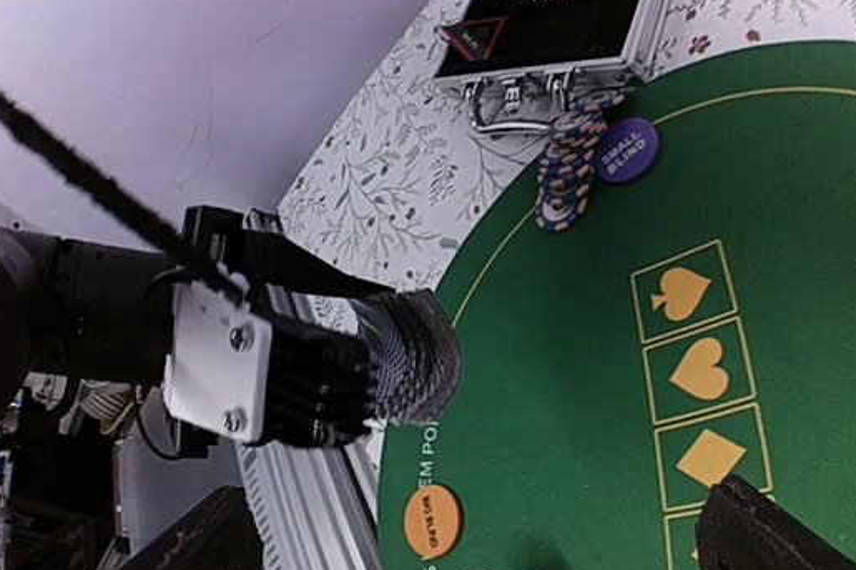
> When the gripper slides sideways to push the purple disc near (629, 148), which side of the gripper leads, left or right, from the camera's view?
right
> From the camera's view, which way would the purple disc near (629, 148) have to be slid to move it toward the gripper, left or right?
left
